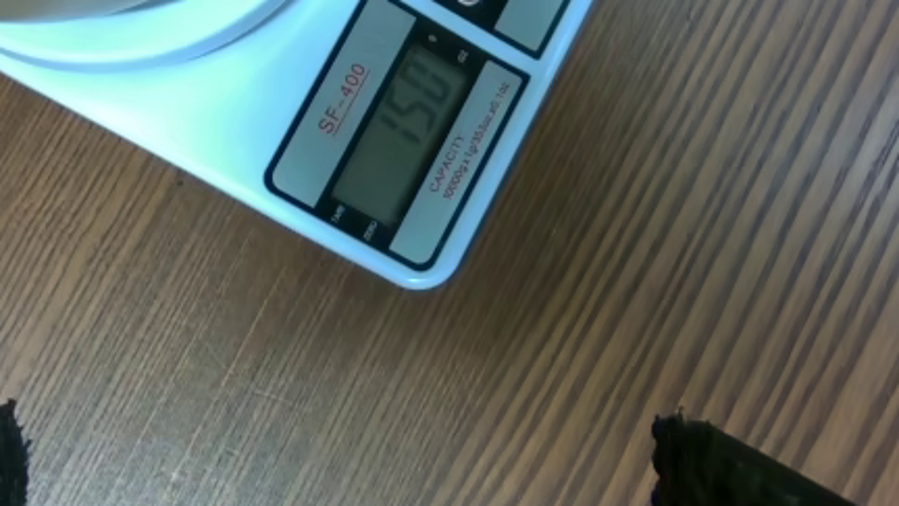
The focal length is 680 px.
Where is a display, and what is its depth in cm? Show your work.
Position in the image: (417, 111)
Edge pixels: (362, 211), (440, 59)
Apparent size = √((440 - 362)² + (211 - 59)²) = 171 px
Physical size ≈ 5.1 cm
Distance from the camera = focal length × physical size / apparent size = 680 × 5.1 / 171 = 20.3 cm
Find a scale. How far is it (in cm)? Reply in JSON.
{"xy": [334, 76], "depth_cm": 19.8}
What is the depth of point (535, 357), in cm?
21.4
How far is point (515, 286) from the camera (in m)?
0.216
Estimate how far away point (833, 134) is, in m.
0.221
